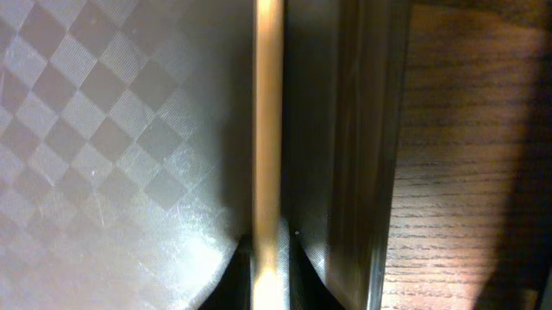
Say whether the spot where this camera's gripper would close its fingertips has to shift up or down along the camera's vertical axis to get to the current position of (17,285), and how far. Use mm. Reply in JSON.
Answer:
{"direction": "down", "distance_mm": 22}

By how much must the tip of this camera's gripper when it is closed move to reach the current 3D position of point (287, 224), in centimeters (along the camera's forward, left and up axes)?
(0.1, -0.5, 1.1)

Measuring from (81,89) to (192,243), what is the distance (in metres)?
0.066

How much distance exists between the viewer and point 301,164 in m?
0.090

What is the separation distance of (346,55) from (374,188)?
0.042 m

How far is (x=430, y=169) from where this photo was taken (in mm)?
87

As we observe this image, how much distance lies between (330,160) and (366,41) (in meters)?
0.037

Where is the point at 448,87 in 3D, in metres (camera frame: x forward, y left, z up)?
(0.081, -0.051, 0.019)

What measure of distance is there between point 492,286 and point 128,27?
14.6 centimetres

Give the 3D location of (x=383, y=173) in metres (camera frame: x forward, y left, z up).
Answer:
(0.088, -0.035, -0.006)

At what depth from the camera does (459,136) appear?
8.4cm

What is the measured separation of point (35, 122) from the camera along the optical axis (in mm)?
98

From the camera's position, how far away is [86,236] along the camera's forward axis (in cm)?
10.8

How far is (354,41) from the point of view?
0.262 feet

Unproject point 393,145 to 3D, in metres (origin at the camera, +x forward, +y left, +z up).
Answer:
(0.086, -0.037, 0.002)

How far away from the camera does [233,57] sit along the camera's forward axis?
0.279 ft

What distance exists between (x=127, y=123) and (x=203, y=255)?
5.4 centimetres

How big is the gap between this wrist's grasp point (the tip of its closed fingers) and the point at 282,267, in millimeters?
8

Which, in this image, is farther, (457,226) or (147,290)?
(147,290)

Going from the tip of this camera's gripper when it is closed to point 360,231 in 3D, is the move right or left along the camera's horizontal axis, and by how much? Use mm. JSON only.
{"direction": "right", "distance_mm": 30}

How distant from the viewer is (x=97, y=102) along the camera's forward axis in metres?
0.094

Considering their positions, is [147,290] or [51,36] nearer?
[51,36]

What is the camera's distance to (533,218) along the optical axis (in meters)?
0.087

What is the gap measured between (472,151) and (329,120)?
0.044 meters
